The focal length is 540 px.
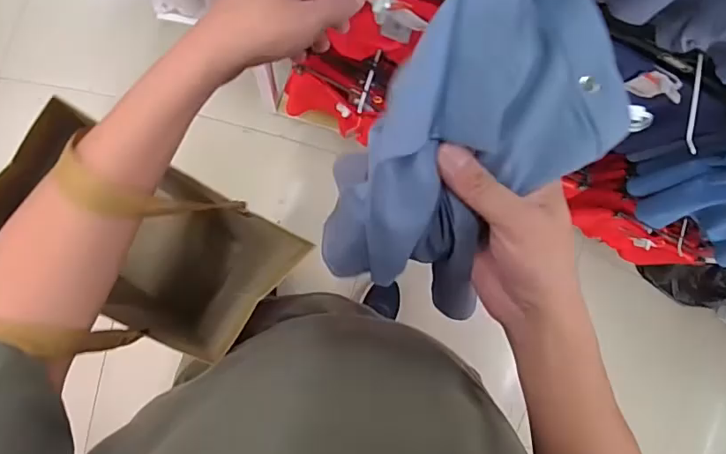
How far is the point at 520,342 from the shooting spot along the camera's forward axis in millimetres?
324

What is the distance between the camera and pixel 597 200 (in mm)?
1080

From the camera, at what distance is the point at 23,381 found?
0.226m

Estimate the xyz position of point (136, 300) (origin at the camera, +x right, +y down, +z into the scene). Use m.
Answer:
(-0.290, 0.090, 0.650)

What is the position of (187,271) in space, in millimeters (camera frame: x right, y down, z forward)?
(-231, 56, 688)

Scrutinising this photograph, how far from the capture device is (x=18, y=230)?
0.860 feet

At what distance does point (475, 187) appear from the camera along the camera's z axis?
11.34 inches

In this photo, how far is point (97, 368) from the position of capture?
135.4 cm

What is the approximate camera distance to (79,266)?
28.7 cm

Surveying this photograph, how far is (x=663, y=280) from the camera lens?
146.1cm

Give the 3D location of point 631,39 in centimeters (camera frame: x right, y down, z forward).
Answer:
(34.7, -25.2, 60.2)

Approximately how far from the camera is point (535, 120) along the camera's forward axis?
28.5 centimetres
